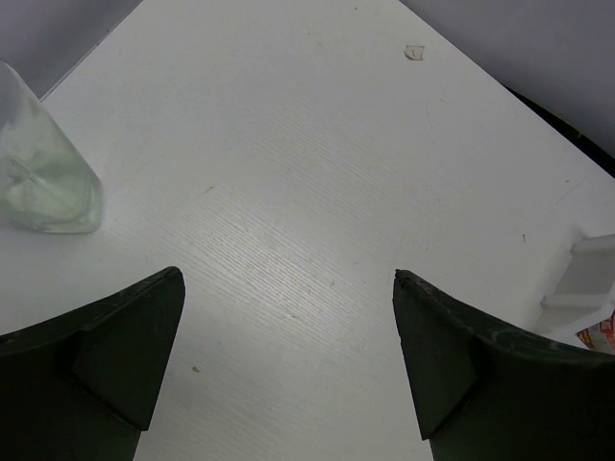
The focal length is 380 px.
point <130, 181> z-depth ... 34.7 centimetres
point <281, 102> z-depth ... 40.2 centimetres
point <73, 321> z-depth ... 9.0 centimetres
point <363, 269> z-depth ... 39.5 centimetres
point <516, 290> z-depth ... 44.6 centimetres
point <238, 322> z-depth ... 35.1 centimetres
